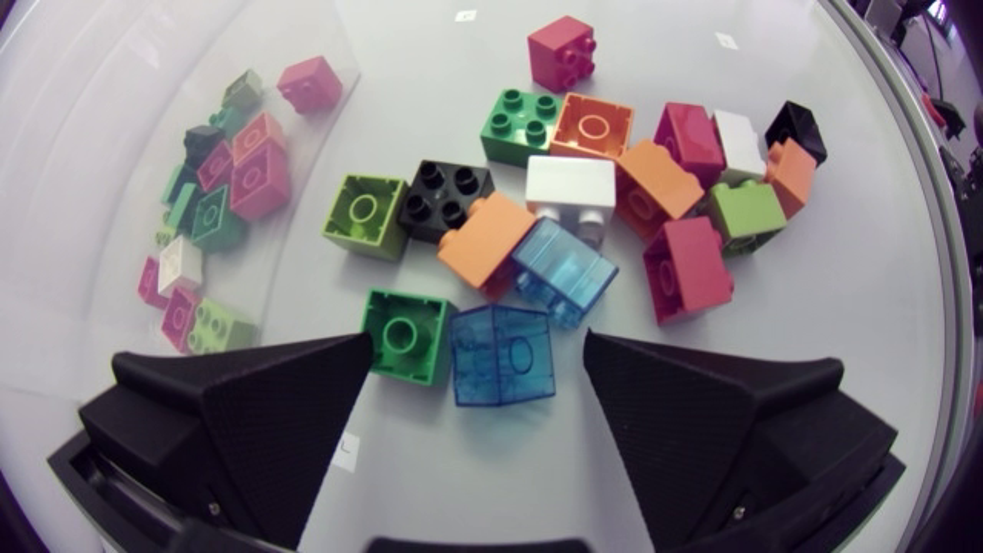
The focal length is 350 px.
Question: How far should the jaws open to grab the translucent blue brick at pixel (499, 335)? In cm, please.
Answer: 3.4 cm

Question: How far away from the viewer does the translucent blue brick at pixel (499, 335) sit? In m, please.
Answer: 0.107 m

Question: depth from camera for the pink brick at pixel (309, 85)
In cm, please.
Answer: 16.3 cm

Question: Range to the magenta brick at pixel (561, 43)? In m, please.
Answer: 0.145 m

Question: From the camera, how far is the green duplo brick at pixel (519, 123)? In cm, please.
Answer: 14.7 cm

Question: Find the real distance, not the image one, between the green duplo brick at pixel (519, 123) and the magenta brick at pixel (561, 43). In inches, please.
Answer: 2.0 in

